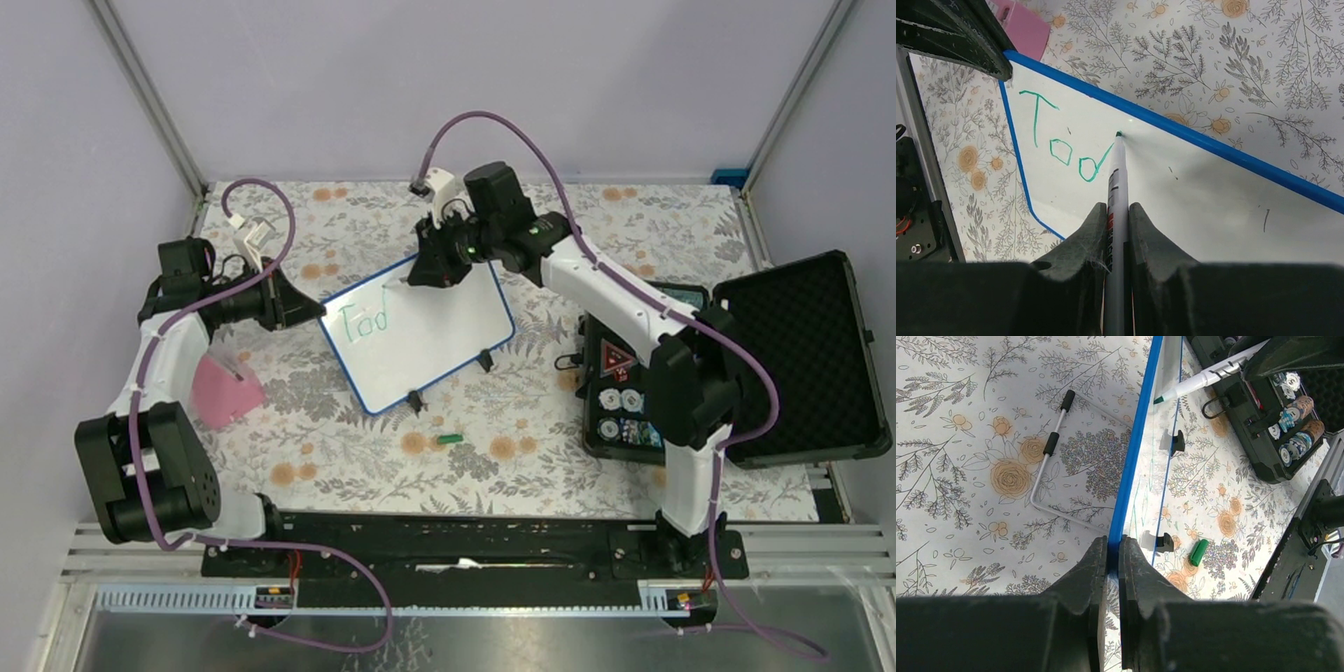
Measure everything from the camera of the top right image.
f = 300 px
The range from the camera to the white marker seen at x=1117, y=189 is 0.149 m.
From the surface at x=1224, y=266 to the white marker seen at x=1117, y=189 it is 0.116 m.
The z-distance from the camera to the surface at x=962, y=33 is 0.201 m.
